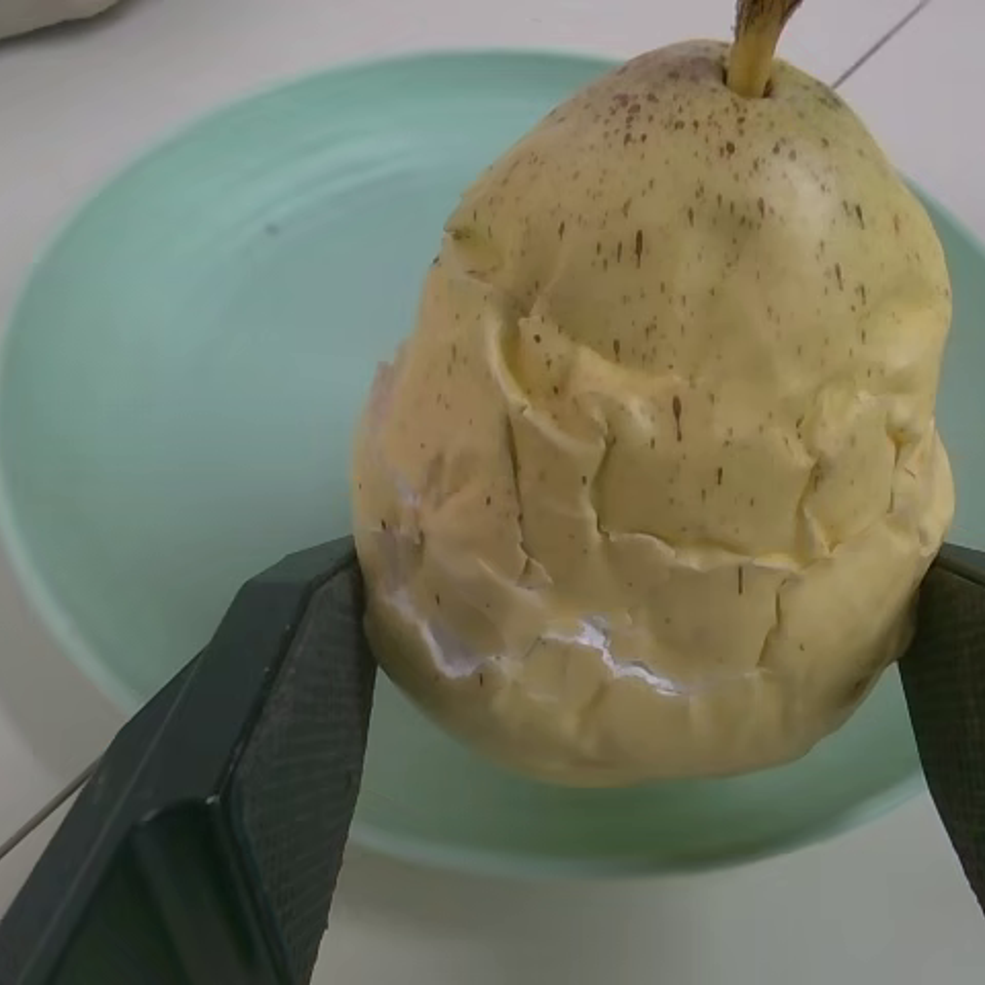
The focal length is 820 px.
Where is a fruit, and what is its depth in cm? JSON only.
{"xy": [661, 411], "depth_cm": 6.9}
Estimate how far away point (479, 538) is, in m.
0.075
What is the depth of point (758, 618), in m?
0.075
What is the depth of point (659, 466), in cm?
7.0
